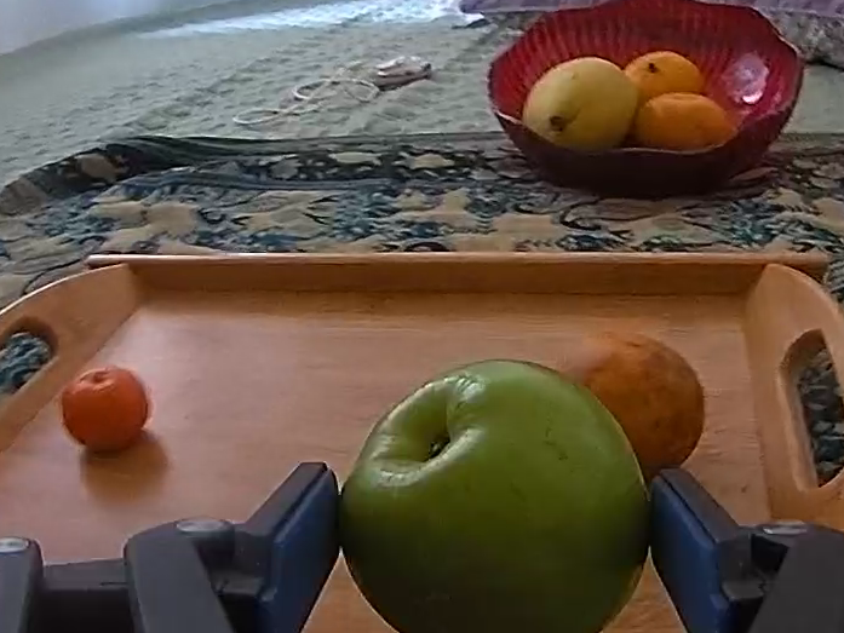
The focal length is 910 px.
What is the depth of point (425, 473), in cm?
12.1
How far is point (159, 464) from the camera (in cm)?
31.6
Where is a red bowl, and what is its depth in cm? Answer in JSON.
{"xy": [647, 51], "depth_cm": 66.9}
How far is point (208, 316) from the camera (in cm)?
42.3
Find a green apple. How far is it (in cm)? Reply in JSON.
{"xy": [495, 511], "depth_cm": 11.6}
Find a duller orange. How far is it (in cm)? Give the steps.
Location: (647, 396)
Endpoints: (597, 334), (693, 451)
Size in the image = √((693 - 597)² + (451 - 334)²) = 151 px
Physical size ≈ 4.8 cm
Distance = focal length · physical size / size in the image = 910 · 4.8 / 151 = 28.9 cm
